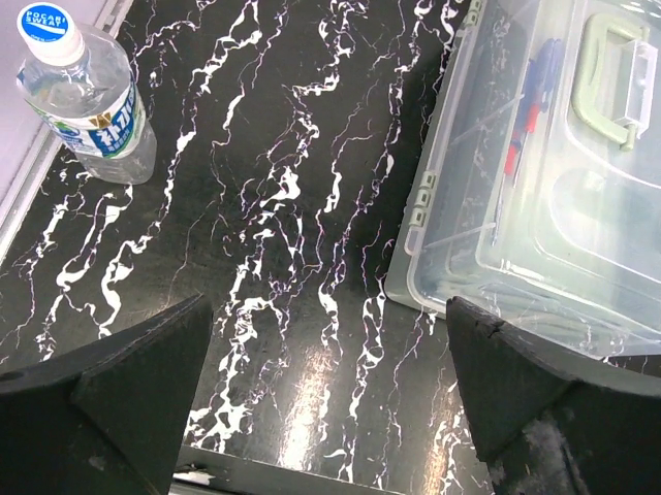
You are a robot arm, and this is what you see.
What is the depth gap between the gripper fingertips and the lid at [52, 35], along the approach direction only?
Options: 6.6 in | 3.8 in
6.6 in
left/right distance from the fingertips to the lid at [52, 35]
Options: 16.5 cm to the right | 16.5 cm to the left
16.5 cm to the left
